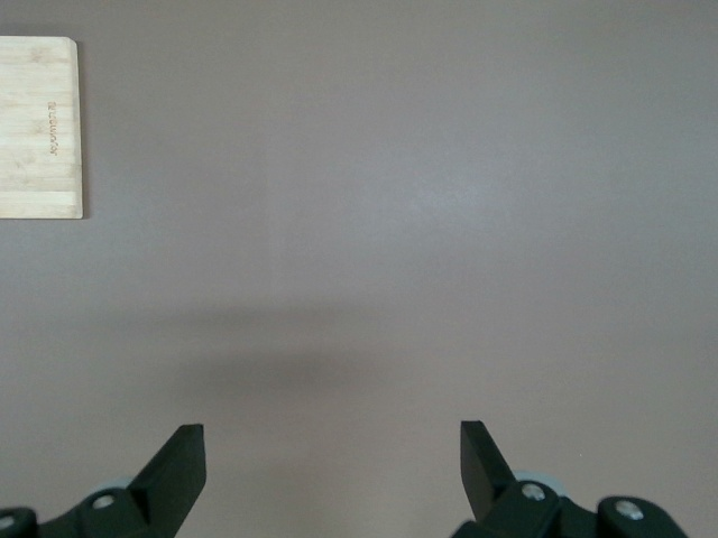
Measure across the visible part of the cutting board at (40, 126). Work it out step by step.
Real size ≈ 23.9 cm
Opposite edges: (40, 37), (40, 218)
Apparent size = 218 − 37 = 181 px
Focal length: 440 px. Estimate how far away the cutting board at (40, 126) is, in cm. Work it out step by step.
Depth = focal length × real size ÷ apparent size = 440 × 23.9 ÷ 181 = 58.1 cm
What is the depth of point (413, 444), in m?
0.624
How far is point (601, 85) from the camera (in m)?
0.582
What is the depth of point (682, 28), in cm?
57.5
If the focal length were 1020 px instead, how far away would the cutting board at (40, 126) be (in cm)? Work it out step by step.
Depth = focal length × real size ÷ apparent size = 1020 × 23.9 ÷ 181 = 134.7 cm
